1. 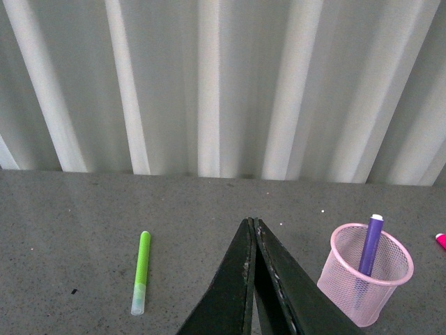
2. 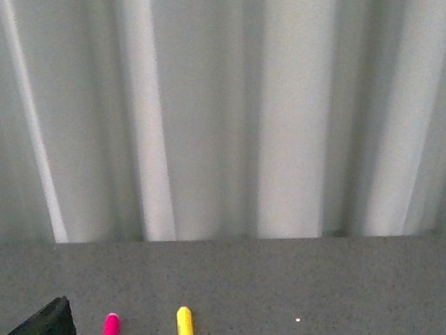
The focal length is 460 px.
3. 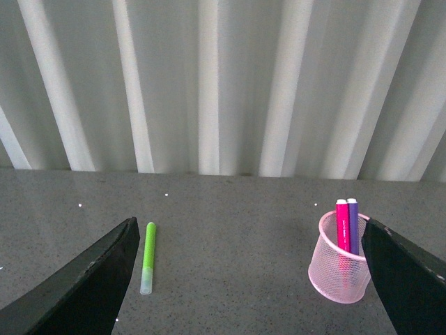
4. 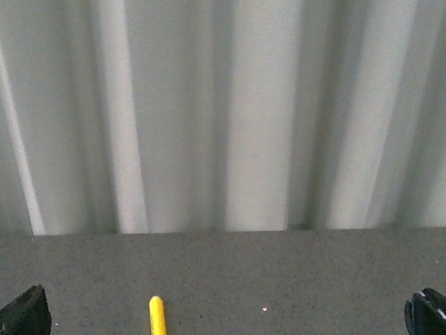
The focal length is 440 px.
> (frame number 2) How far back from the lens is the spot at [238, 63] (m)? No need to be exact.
About 0.59 meters.
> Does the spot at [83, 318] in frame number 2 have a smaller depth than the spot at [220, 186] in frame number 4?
Yes.
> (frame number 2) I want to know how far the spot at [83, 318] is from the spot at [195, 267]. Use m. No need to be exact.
About 0.15 meters.
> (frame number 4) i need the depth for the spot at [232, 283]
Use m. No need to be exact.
About 0.55 meters.
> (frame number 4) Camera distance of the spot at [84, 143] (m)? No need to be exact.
About 0.62 meters.
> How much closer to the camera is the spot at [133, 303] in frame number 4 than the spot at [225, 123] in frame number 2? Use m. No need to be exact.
0.11 meters.
